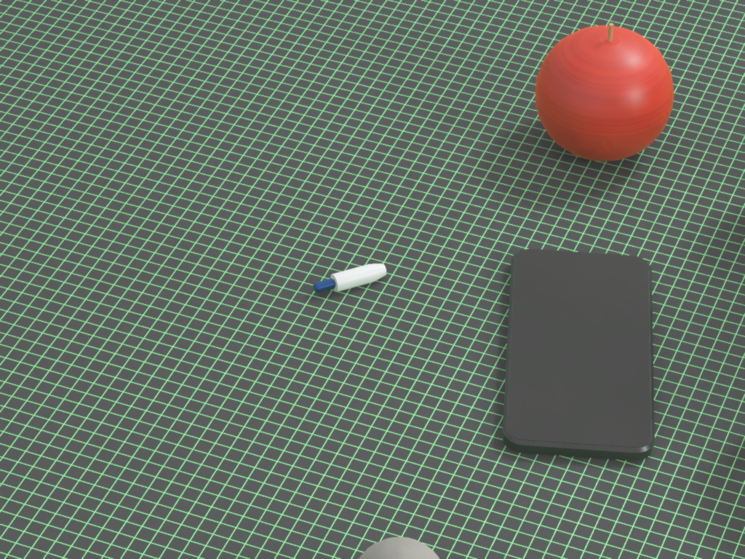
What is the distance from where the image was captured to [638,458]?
1.219 metres

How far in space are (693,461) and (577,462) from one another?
0.183ft

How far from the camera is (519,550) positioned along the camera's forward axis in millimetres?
1173

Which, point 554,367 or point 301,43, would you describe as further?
point 301,43

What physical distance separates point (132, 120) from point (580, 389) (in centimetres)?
32.6

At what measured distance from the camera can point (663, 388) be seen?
1.263 metres

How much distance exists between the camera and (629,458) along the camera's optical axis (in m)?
1.219

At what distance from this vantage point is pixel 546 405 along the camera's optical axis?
1239 mm

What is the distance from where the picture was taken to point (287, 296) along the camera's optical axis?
1310 mm

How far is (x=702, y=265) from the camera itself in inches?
52.71

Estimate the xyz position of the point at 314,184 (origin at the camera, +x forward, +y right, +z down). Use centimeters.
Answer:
(138.4, -3.1, -5.1)

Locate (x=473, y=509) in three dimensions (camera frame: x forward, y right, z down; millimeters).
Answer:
(1194, 47, 107)

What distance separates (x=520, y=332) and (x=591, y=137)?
0.143m

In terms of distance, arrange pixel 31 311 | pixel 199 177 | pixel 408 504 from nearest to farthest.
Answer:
pixel 408 504 → pixel 31 311 → pixel 199 177

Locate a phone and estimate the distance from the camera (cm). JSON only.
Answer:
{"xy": [580, 356], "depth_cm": 126.7}

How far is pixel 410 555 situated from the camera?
3.640 ft

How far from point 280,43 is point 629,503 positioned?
414 mm
